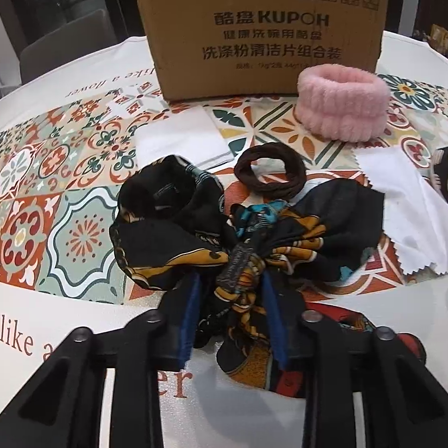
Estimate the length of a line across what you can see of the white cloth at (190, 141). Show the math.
Physical size: about 7.4 cm
Edges: (137, 160), (219, 131)
Size in the image = sqrt((219 - 137)^2 + (160 - 131)^2) = 87 px
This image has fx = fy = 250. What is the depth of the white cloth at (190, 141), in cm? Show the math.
Depth = focal length * physical size / size in the image = 250 * 7.4 / 87 = 21.3 cm
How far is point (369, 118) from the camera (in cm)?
17.0
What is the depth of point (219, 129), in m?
0.214
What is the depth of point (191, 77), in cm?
21.8
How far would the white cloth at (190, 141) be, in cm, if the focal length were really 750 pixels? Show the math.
Depth = focal length * physical size / size in the image = 750 * 7.4 / 87 = 63.8 cm
